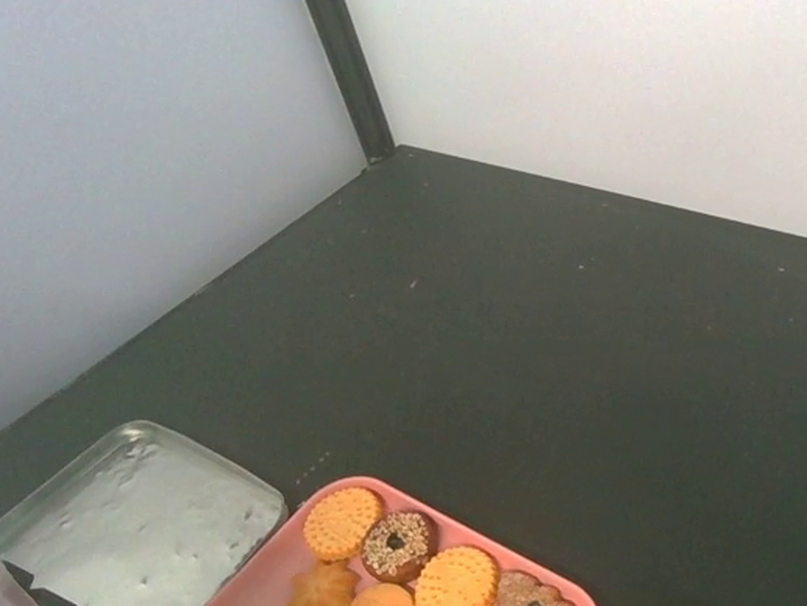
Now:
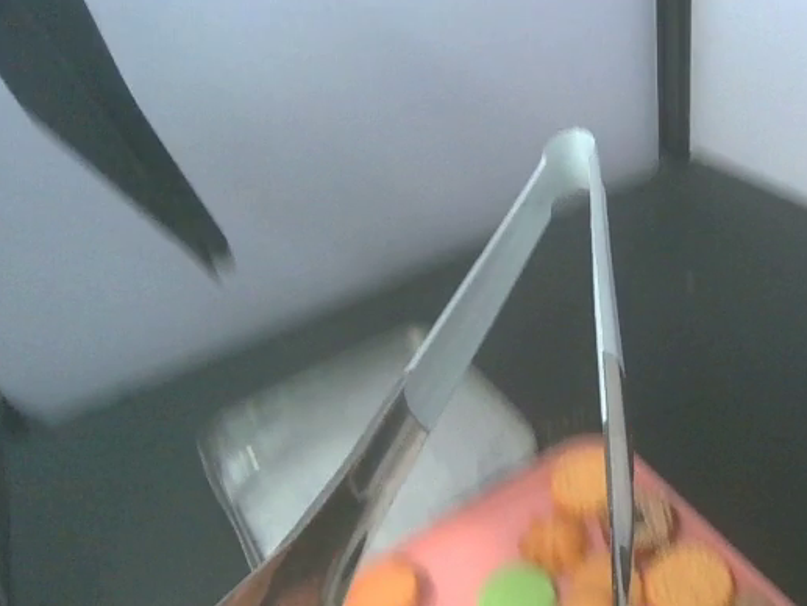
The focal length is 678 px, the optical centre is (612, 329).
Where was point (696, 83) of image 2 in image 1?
[375, 76]
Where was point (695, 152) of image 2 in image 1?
[399, 144]
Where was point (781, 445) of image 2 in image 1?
[521, 422]
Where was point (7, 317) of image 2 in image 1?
out of view
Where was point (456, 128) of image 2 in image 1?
[112, 188]
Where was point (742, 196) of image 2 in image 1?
[450, 181]
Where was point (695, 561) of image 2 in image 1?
[457, 562]
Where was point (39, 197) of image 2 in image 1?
out of view
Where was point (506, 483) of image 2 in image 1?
[261, 552]
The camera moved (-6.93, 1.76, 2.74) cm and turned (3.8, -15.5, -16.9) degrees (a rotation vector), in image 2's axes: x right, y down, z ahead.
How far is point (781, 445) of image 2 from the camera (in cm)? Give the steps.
Same point in image 1: (521, 422)
Lens distortion: small
With the camera's turn undone = (521, 422) rotated by (-3.8, 15.5, 16.9) degrees = (673, 464)
Shift in x = 673 - 781 = -108 px
Pixels from centre = 673 - 612 = 61 px
Depth = (focal length × move right - pixels from centre × move ahead) / shift = (678 × (-6.93) - 61 × 2.74) / (-108) = (-4698.54 - 167.14) / (-108) = -4865.68 / (-108) = 45.1 cm
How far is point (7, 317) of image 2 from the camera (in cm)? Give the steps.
Same point in image 1: out of view, so can't triangulate
Estimated depth ≈ 53.4 cm
